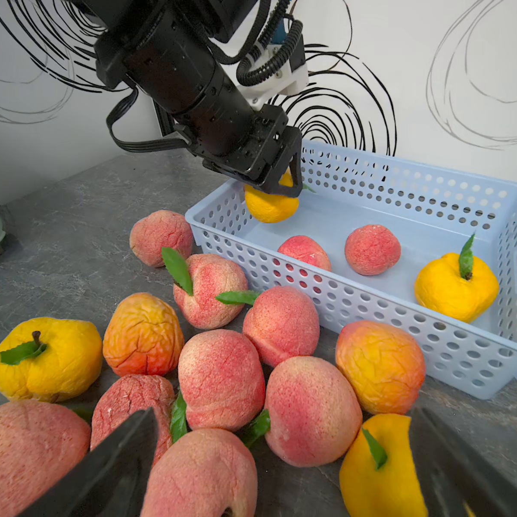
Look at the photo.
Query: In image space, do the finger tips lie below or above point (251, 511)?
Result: Above
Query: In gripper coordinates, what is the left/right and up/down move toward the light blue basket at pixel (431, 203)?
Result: Right: 20.9 cm, then down: 3.3 cm
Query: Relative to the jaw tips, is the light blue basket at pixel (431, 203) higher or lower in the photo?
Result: Higher
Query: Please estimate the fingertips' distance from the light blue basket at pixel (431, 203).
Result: 40.1 cm
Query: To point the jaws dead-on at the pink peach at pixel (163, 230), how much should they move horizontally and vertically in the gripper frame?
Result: Left: 14.3 cm, then down: 3.9 cm
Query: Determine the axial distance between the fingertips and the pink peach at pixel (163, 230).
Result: 25.5 cm
